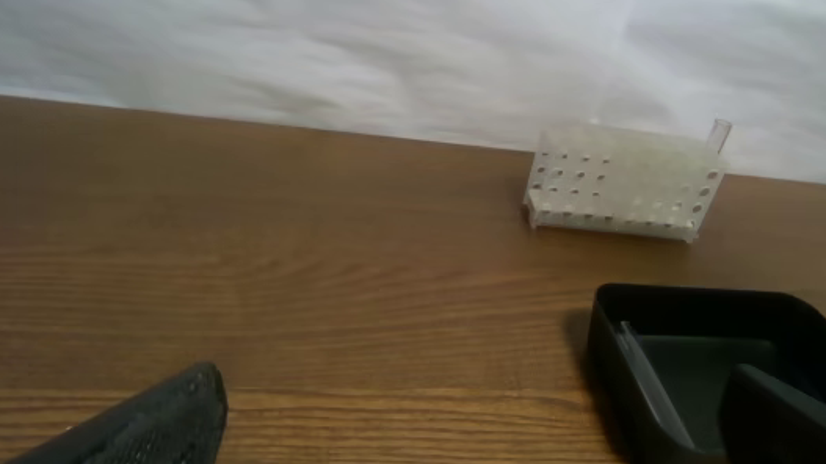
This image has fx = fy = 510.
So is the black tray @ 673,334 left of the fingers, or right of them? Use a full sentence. With respect to the fingers, the black tray @ 673,334 is located on the right.
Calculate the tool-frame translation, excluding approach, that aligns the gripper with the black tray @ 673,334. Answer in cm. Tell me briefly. It's 14.9cm to the right and 18.4cm down.
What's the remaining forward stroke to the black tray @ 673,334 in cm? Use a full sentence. To be level with the black tray @ 673,334, the gripper must still advance 23.7cm.
